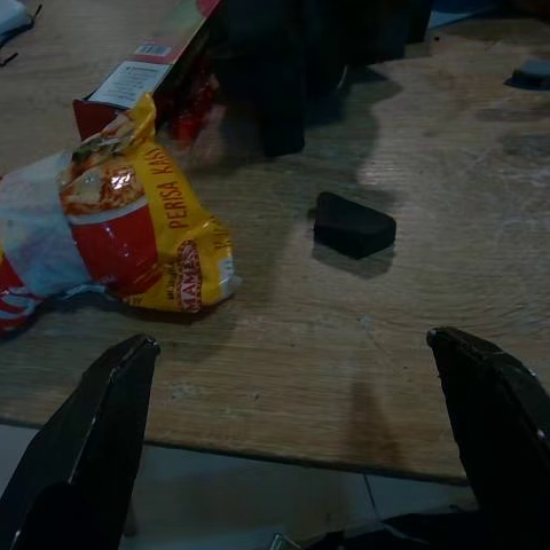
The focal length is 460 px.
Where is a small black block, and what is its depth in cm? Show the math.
Position in the image: (353, 224)
Opposite edges: (314, 214), (391, 244)
Size in the image = √((391 − 314)² + (244 − 214)²) = 83 px
True size ≈ 3.1 cm
Depth = focal length × true size ÷ size in the image = 460 × 3.1 ÷ 83 = 17.2 cm
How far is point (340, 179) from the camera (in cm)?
20.2
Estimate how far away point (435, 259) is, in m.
0.171
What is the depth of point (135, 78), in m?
0.221
